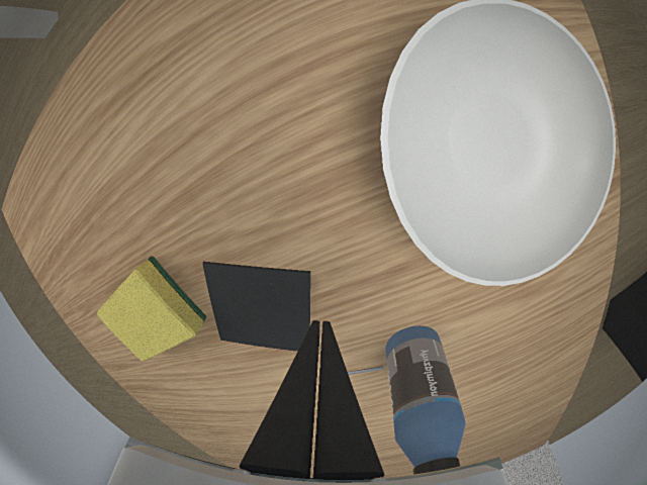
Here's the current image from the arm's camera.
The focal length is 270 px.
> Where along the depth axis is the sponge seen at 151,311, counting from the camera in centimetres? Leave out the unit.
19.4
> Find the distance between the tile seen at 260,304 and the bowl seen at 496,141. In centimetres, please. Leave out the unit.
20.7
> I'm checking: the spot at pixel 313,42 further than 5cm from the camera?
yes
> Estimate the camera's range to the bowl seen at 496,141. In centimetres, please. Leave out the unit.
13.9
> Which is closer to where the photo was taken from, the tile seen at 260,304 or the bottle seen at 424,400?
bottle
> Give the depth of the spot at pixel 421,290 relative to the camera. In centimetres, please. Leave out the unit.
19.4
